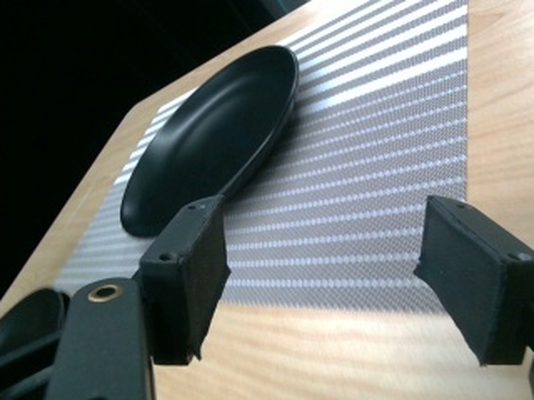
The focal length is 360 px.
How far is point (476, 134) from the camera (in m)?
0.177
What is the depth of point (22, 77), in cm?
124.8
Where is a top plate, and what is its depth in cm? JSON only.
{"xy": [207, 150], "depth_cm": 35.1}
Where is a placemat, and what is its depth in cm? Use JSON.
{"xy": [322, 219], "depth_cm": 21.0}
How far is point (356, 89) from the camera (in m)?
0.262
